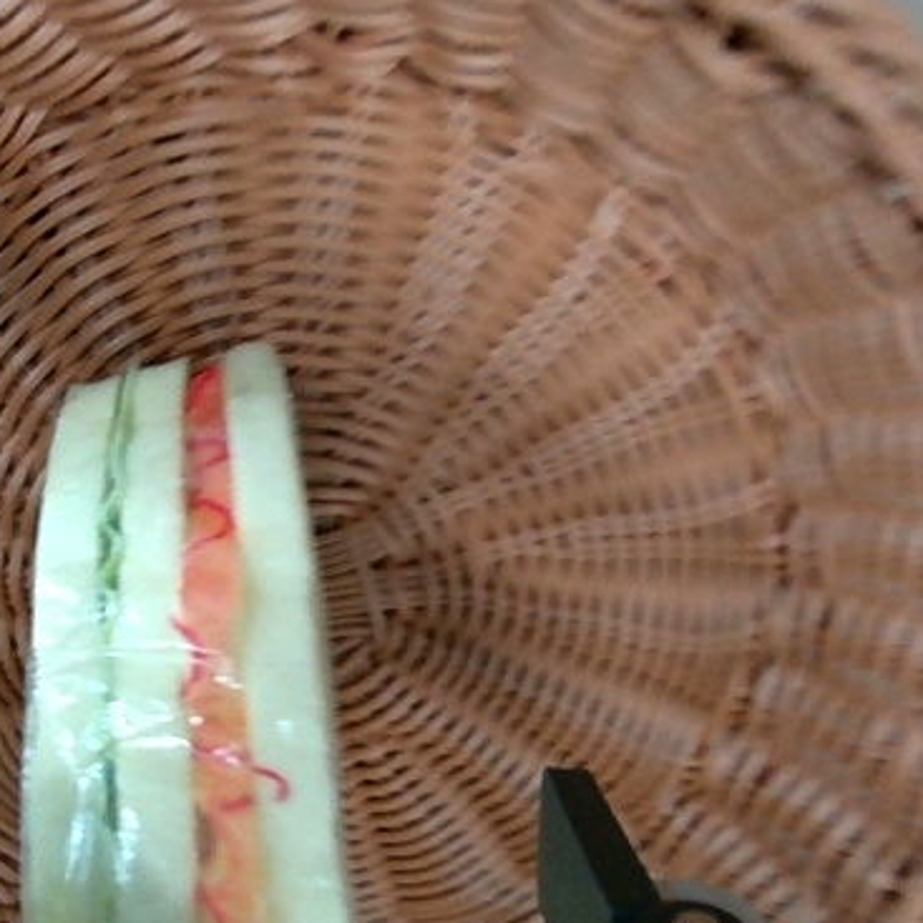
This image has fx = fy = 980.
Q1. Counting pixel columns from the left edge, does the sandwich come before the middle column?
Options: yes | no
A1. yes

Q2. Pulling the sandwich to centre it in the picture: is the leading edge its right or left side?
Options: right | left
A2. right

